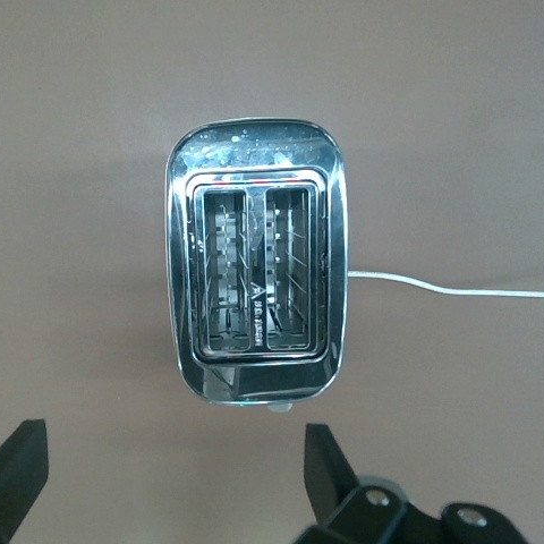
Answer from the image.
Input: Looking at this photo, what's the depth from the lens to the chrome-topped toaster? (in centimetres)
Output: The photo places the chrome-topped toaster at a depth of 37.8cm.
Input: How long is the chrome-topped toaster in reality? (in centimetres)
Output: Tip to tip, the chrome-topped toaster measures about 24.7cm.
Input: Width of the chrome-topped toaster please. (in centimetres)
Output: The chrome-topped toaster has a width of 15.5cm.
